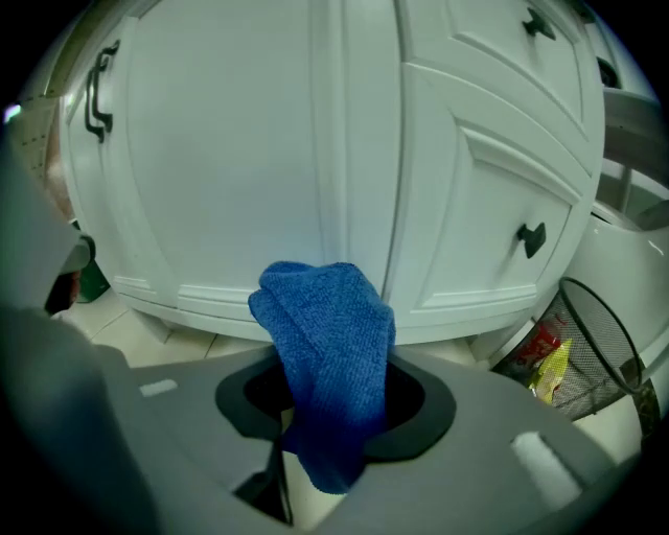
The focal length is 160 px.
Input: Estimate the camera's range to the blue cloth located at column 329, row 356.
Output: roughly 6.3 cm
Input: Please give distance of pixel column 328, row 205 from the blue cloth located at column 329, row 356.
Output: roughly 9.1 cm
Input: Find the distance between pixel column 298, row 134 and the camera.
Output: roughly 7.9 cm
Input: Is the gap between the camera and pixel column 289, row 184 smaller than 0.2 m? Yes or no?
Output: yes
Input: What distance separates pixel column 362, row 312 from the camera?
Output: roughly 7.9 cm
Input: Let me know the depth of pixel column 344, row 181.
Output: roughly 9.4 cm
